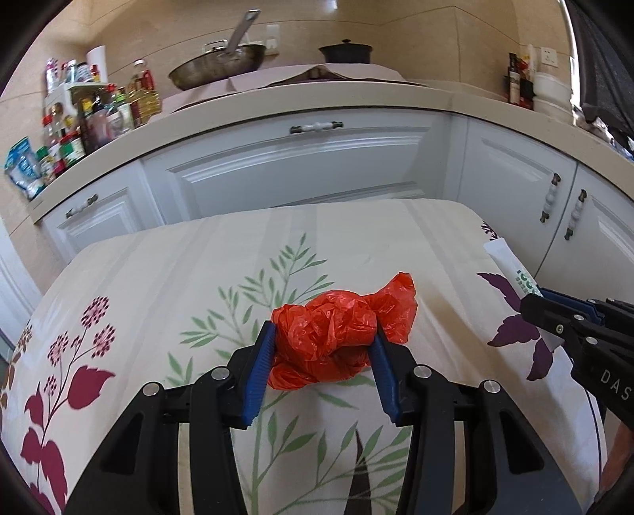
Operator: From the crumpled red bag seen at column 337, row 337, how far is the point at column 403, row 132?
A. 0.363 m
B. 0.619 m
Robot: B.
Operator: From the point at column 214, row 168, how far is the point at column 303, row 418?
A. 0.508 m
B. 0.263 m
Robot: A.
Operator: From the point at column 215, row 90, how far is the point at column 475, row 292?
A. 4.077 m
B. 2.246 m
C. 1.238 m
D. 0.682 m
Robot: D.
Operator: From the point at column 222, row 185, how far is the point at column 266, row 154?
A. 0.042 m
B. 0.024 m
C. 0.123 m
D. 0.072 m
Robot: C.
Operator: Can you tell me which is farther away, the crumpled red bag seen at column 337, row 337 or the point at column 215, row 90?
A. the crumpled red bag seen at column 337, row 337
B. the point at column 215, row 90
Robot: B.
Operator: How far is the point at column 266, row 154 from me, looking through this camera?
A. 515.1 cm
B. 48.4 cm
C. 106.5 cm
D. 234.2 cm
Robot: B.
